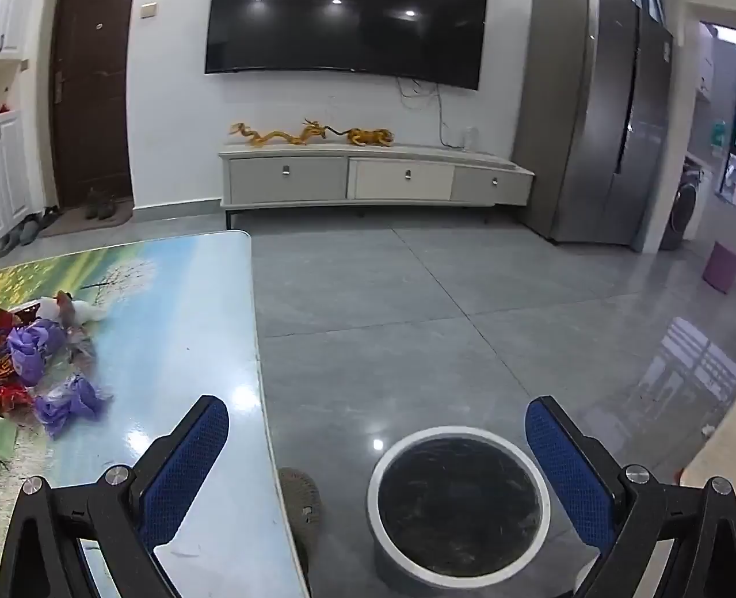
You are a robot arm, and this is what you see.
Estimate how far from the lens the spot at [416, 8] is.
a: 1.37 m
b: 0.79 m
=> a
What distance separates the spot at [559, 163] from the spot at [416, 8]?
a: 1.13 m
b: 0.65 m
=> a
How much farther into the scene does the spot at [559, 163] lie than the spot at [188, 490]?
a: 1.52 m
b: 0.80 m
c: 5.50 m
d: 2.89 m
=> a
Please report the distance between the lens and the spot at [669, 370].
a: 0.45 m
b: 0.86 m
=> b
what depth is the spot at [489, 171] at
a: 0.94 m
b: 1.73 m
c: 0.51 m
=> b
